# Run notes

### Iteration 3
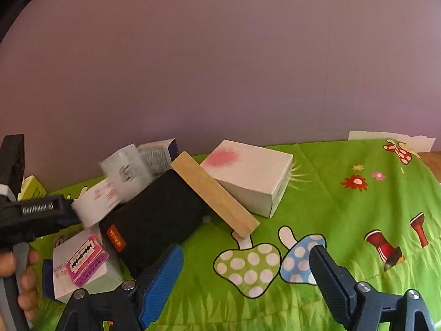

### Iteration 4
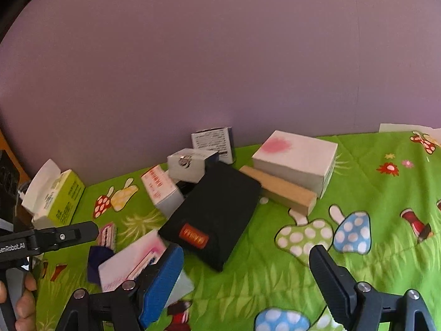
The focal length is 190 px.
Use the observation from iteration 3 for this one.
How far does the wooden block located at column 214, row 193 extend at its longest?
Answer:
approximately 9.6 cm
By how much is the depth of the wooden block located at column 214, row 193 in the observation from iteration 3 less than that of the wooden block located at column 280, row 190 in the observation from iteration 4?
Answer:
2.7 cm
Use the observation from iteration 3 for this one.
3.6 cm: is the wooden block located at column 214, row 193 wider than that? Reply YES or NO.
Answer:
NO
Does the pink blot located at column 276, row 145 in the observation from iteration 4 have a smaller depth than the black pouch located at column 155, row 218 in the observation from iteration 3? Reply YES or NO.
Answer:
NO
